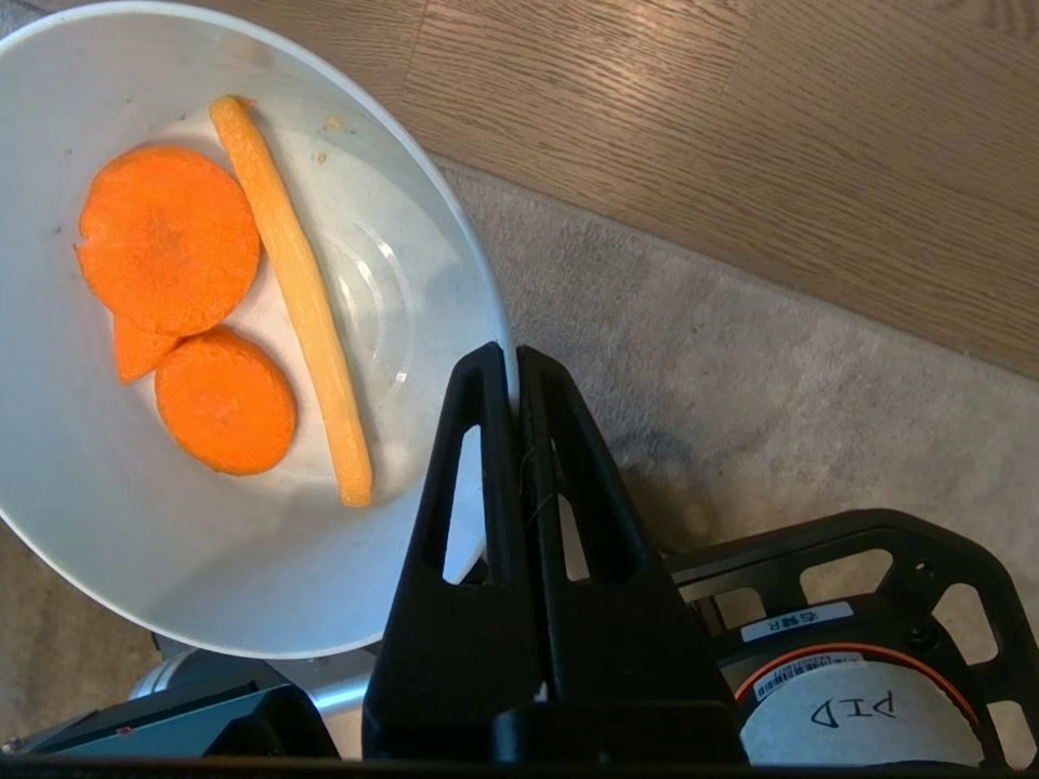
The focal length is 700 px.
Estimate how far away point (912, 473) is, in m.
0.772
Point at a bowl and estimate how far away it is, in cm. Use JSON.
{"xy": [232, 560], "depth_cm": 16.0}
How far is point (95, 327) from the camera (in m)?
0.159
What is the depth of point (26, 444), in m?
0.147
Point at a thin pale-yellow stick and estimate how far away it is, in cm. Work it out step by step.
Location: (257, 171)
Opposite edges: (232, 97), (370, 503)
Apparent size = √((370 - 232)² + (503 - 97)²) = 429 px
Physical size ≈ 9.2 cm
Depth = focal length · physical size / apparent size = 700 · 9.2 / 429 = 15.0 cm
